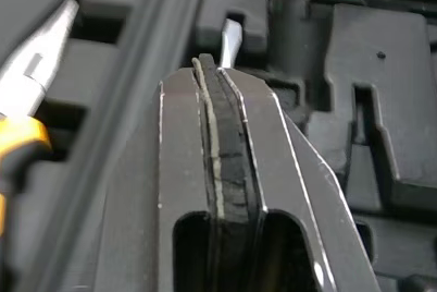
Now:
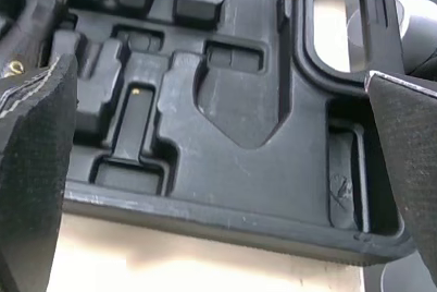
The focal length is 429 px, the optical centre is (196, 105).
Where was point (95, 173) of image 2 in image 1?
out of view
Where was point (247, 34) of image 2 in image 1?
out of view
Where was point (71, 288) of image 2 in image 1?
out of view
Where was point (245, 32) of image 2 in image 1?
out of view
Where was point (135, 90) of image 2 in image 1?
out of view
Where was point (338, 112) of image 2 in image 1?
out of view
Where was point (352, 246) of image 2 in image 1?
out of view
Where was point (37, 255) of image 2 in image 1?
on the gripper
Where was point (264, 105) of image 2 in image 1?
out of view
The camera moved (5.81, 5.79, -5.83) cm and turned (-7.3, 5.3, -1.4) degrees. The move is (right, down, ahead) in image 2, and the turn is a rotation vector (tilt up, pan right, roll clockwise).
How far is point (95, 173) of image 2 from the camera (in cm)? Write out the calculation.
Same point in image 1: out of view, so can't triangulate
Estimated depth ≈ 16.5 cm
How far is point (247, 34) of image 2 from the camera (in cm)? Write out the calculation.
Same point in image 1: out of view, so can't triangulate
Estimated depth ≈ 20.9 cm
